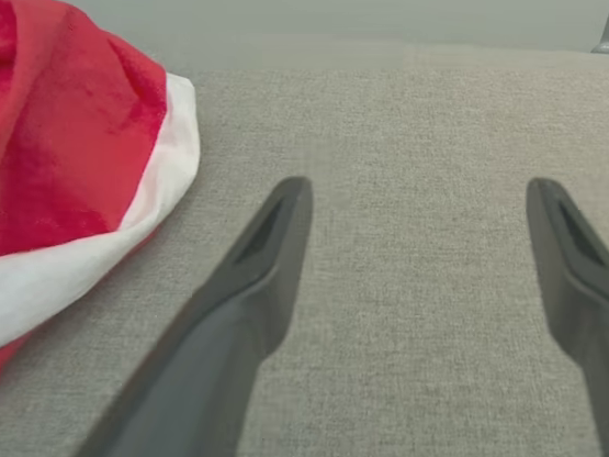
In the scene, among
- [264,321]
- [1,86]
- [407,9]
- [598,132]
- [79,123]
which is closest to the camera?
[264,321]

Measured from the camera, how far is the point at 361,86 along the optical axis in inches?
13.22

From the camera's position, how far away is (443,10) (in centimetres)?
65.7

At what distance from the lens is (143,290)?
0.230 metres

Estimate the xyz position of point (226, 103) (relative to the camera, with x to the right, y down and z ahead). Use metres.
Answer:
(-0.046, -0.075, 0.325)

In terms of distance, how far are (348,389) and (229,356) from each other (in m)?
0.126

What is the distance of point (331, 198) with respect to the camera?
0.258 meters

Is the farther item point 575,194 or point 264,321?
point 575,194

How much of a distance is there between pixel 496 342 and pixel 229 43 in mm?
296

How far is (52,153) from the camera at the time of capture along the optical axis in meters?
0.220

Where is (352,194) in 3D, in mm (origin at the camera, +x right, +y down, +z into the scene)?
(23, -16, 258)

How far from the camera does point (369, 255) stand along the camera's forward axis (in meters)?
0.232

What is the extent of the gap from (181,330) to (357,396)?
128 millimetres

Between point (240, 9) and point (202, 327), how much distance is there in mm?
690

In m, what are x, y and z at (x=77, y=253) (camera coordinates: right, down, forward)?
(-0.080, 0.008, 0.209)

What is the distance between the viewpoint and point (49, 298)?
0.200 metres

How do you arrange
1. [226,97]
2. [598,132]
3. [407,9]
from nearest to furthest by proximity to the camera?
[598,132]
[226,97]
[407,9]

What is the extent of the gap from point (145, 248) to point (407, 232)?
113 mm

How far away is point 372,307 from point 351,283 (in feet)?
0.045

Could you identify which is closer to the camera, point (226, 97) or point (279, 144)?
point (279, 144)

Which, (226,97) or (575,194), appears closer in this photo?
(575,194)

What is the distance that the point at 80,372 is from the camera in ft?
0.680

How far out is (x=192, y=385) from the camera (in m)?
0.071
